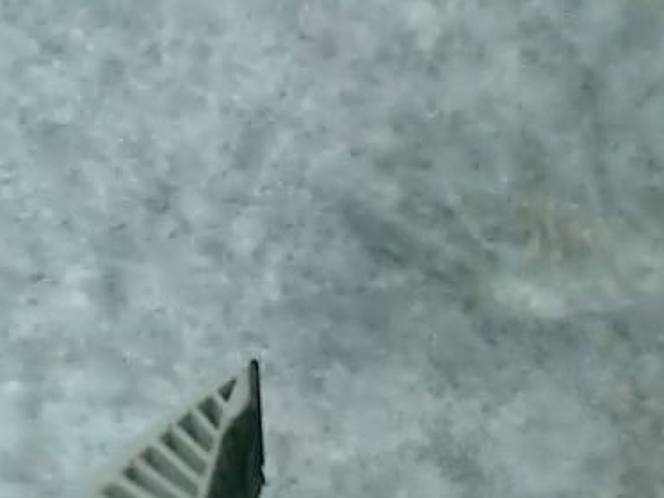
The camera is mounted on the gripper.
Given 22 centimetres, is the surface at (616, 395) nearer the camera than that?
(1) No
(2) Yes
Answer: 2
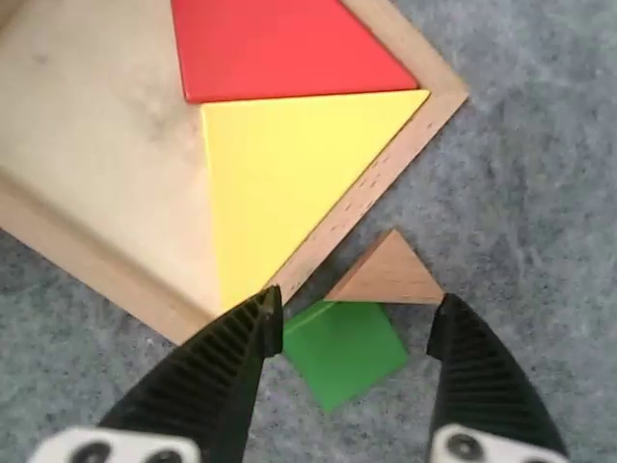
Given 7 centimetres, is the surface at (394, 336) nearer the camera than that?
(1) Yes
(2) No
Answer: 2
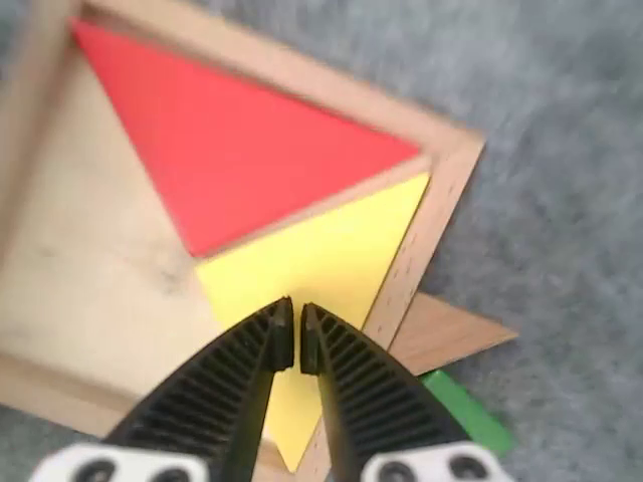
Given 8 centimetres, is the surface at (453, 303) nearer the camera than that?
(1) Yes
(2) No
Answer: 2
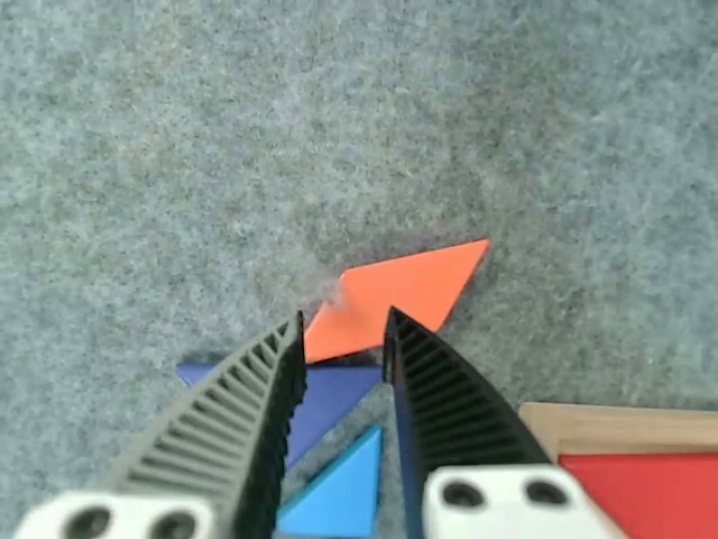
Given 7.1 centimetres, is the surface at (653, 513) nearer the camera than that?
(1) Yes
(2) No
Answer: 2
